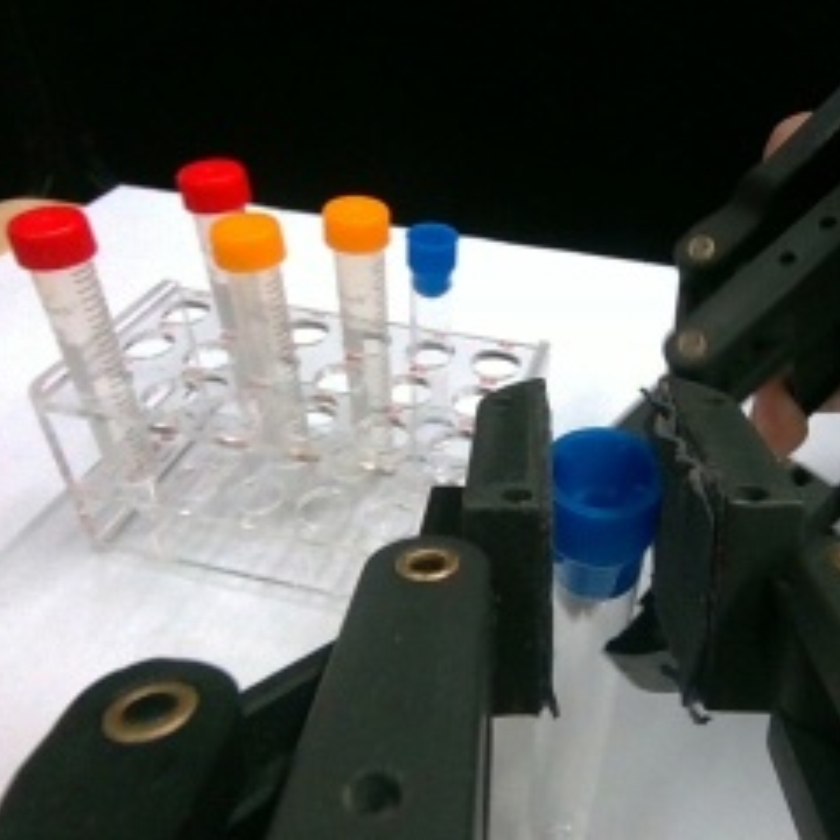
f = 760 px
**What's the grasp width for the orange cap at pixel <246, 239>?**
Roughly 2.0 cm.

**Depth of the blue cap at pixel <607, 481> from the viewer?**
9.2 cm, roughly.

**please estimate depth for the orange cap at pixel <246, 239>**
22.4 cm from the camera.

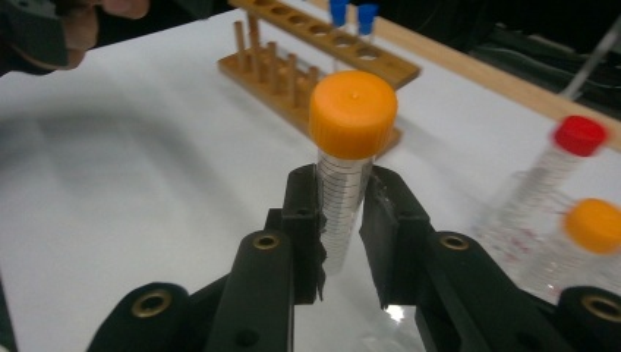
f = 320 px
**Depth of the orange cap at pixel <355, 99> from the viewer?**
6.1 cm, roughly.

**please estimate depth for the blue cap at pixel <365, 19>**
25.7 cm from the camera.

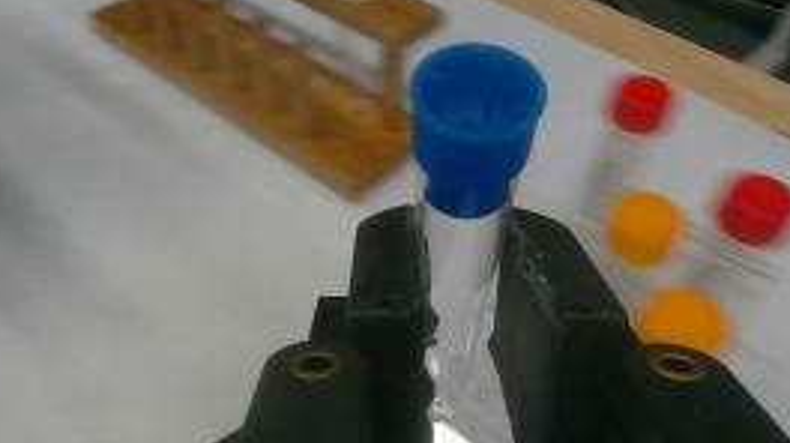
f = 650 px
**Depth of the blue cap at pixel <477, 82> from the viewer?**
6.8 cm, roughly.

